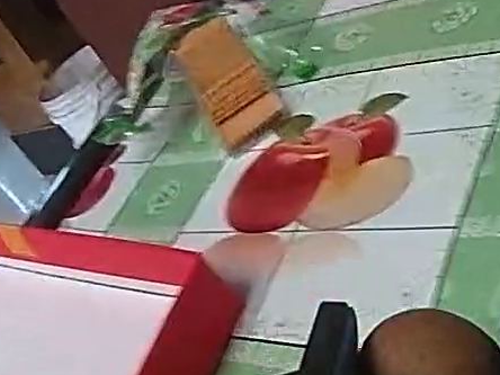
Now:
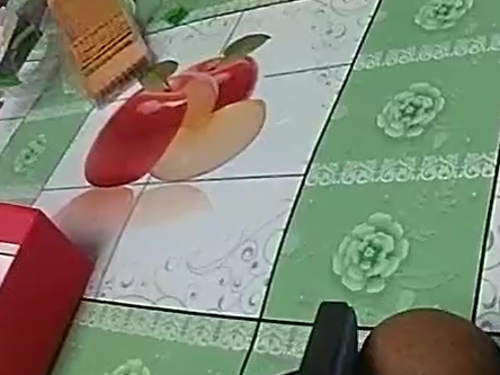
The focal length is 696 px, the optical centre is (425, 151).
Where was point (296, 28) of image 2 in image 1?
[434, 89]
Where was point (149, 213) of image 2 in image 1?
[300, 258]
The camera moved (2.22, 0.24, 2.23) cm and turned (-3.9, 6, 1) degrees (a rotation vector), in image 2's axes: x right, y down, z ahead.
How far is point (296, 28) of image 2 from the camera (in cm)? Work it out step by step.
Same point in image 1: (434, 89)
Lens distortion: small
With the camera's turn undone = (434, 89) rotated by (3.9, -6, -1) degrees = (359, 41)
Shift in x = 359 - 296 = 63 px
Pixels from centre = 359 - 425 = -66 px
Depth = (focal length × move right - pixels from centre × move ahead) / shift = (696 × 2.22 - (-66) × 2.23) / 63 = (1545.12 - (-147.18)) / 63 = 1692.3 / 63 = 26.9 cm
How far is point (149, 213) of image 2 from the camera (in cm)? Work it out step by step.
Same point in image 1: (300, 258)
Lens distortion: too large to triangulate
Depth ≈ 21.7 cm
